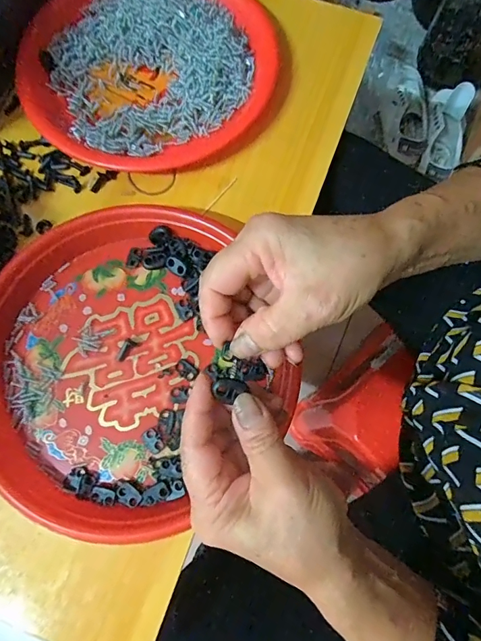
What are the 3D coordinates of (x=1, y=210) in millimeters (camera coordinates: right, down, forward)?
(-206, -95, 360)

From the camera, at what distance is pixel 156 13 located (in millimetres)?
380

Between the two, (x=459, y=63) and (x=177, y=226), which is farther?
(x=459, y=63)

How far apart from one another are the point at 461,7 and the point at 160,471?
105.8cm

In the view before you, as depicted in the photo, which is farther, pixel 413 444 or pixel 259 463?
pixel 413 444

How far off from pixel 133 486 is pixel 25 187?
267 millimetres

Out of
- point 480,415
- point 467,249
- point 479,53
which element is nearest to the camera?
point 480,415

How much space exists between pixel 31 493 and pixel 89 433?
0.169ft

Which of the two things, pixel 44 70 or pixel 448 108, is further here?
pixel 448 108

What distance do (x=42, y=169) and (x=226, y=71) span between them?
0.19 metres

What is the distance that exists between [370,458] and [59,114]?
0.50 m

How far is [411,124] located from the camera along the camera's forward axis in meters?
0.85

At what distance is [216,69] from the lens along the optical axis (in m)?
0.37

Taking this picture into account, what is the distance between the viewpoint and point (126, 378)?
0.32m

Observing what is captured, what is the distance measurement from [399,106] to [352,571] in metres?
0.91

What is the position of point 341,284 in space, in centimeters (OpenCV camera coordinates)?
(4.9, -1.8, 20.1)

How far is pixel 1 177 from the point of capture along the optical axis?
36.8cm

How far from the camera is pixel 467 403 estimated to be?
244 mm

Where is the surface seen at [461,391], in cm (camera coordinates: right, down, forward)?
(13.4, 4.3, 24.9)

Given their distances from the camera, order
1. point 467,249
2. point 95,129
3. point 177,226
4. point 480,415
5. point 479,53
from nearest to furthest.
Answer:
point 480,415 → point 467,249 → point 177,226 → point 95,129 → point 479,53

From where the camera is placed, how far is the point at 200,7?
1.272 feet

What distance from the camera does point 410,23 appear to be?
41.37 inches

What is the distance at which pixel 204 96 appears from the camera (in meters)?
0.37
